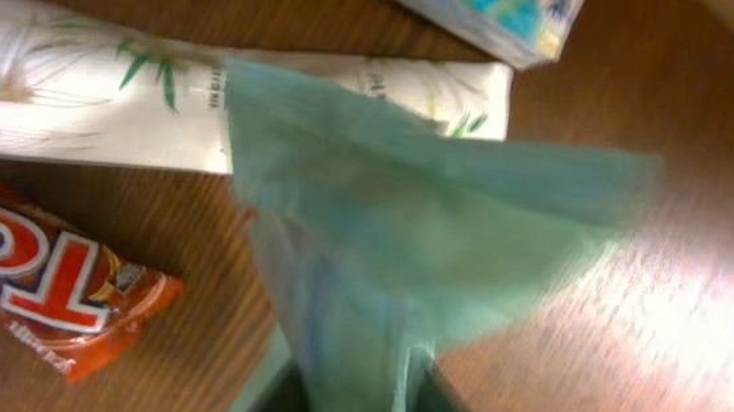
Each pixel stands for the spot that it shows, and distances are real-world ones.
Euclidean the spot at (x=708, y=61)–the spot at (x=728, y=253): 10.6cm.
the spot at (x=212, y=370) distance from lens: 18.1cm.
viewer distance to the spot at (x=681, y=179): 22.9cm.
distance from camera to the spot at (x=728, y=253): 24.0cm.
